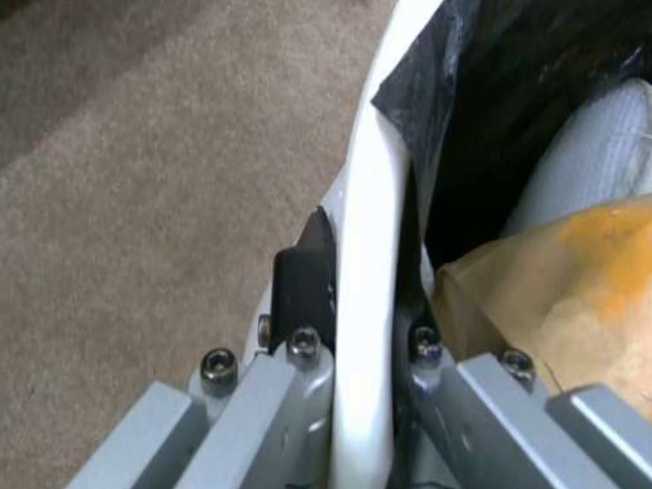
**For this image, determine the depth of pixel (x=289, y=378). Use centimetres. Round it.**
8 centimetres.

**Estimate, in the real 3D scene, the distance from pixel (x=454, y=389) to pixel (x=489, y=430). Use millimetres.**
9 millimetres.

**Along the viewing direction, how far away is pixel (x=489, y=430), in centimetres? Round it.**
7 centimetres.

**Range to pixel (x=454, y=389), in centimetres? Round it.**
8 centimetres.

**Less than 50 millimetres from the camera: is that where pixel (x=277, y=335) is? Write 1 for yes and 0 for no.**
0

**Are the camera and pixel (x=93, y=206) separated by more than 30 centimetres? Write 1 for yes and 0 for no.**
1

